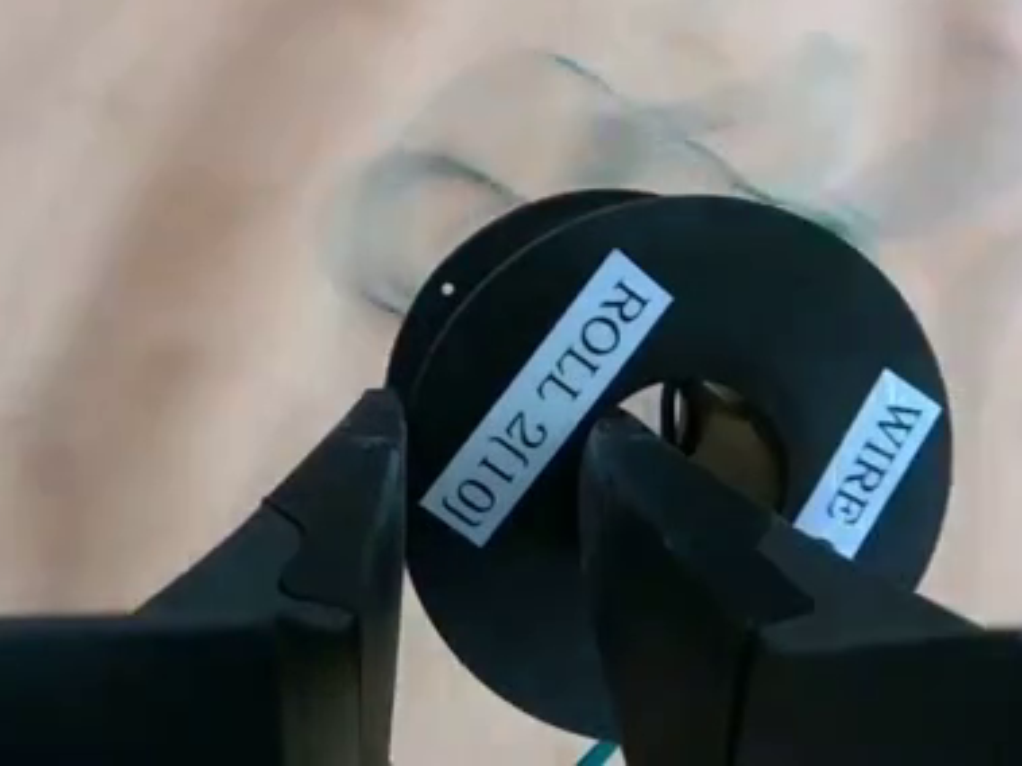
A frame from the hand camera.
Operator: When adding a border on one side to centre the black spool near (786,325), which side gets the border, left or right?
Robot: right
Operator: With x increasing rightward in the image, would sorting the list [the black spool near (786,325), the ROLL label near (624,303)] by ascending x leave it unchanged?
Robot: no
